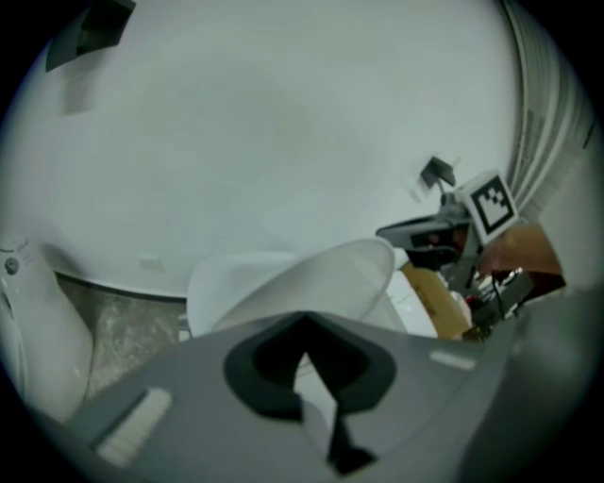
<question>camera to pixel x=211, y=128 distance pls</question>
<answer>~21.4cm</answer>
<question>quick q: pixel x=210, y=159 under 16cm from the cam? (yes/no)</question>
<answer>No</answer>
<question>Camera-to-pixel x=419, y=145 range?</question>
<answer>~35.3cm</answer>
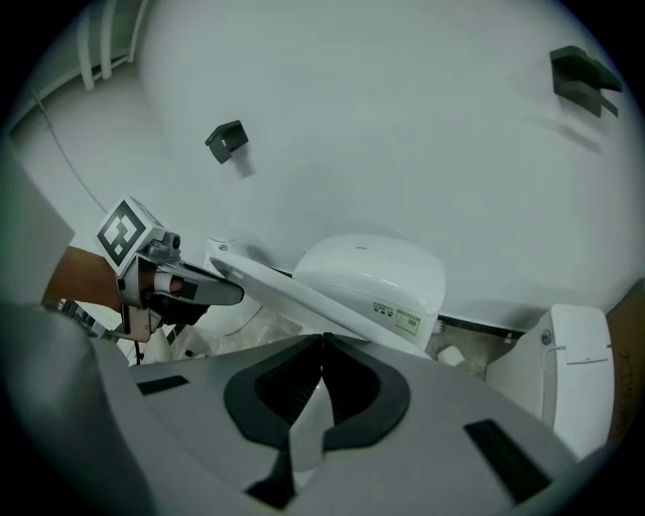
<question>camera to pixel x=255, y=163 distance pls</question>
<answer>~58.2cm</answer>
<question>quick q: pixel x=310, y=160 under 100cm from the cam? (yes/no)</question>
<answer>Yes</answer>
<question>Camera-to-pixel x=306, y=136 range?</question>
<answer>~40.7cm</answer>
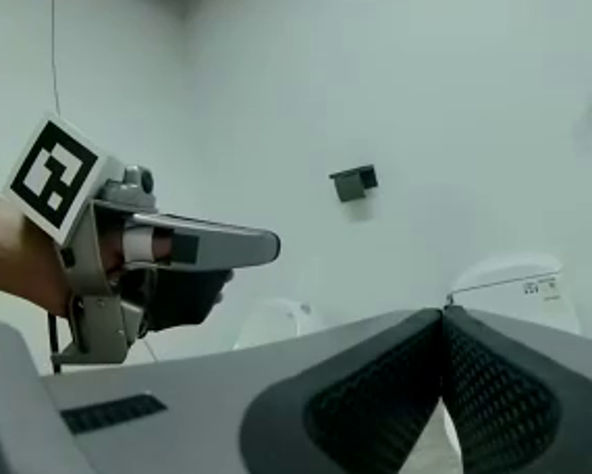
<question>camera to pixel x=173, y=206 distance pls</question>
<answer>~194.3cm</answer>
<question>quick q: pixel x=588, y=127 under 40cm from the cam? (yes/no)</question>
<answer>No</answer>
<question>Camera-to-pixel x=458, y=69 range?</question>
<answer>~99.5cm</answer>
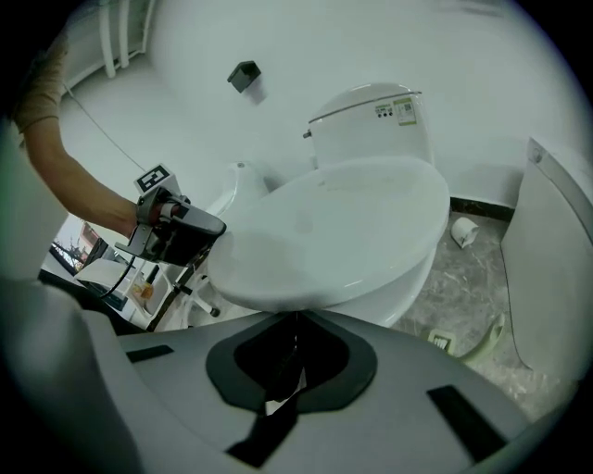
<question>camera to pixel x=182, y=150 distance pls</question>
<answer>~112.0cm</answer>
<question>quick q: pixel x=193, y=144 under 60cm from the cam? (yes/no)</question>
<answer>No</answer>
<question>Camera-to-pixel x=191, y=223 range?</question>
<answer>~16.8cm</answer>
